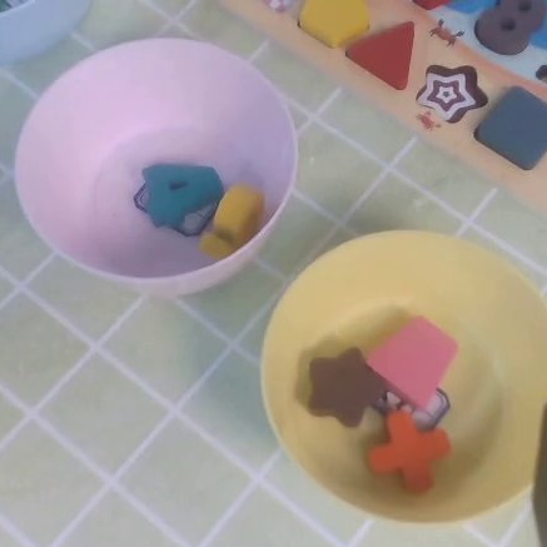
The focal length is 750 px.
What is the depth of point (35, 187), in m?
0.337
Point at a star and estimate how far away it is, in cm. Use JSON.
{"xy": [449, 93], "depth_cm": 39.1}
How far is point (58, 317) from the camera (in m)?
0.354
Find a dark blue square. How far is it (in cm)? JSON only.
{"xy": [522, 125], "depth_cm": 37.8}
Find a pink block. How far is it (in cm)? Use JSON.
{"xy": [413, 357], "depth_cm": 32.9}
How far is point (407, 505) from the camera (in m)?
0.304
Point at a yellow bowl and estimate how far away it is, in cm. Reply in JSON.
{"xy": [378, 281], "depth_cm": 33.8}
